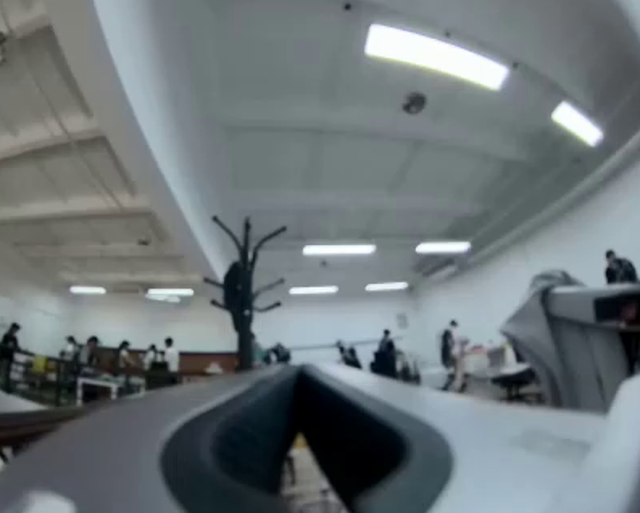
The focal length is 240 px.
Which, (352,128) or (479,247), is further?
(479,247)

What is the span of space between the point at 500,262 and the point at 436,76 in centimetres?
450.8

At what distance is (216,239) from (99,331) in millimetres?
5056

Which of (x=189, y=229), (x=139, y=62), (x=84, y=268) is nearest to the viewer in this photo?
(x=139, y=62)

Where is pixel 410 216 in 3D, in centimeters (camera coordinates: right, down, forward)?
(187.2, -80.4, 487.5)

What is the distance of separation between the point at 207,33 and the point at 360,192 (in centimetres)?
321.1

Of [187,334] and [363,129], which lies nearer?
[363,129]

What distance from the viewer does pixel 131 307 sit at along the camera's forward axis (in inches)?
203.06

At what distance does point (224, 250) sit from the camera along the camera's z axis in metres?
3.287

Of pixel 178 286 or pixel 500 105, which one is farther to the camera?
pixel 178 286

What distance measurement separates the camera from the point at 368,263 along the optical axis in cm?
634.7

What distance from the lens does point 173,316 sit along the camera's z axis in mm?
5439

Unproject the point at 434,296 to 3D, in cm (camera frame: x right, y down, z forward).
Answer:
(323.5, 112.4, 659.1)

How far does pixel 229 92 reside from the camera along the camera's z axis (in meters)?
2.183

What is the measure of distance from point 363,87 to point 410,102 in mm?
1025

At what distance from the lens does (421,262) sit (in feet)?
21.357

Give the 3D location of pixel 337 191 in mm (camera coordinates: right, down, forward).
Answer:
(308, -1100, 4010)

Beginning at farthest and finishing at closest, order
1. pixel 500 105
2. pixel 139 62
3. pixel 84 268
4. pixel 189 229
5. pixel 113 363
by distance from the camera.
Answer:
pixel 84 268 → pixel 113 363 → pixel 500 105 → pixel 189 229 → pixel 139 62

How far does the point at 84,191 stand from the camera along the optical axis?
2864 millimetres

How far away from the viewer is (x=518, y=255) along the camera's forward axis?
461.0 cm

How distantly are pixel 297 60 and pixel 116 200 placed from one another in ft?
9.370

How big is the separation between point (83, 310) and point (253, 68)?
6.966 m

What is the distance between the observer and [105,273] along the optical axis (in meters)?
4.838
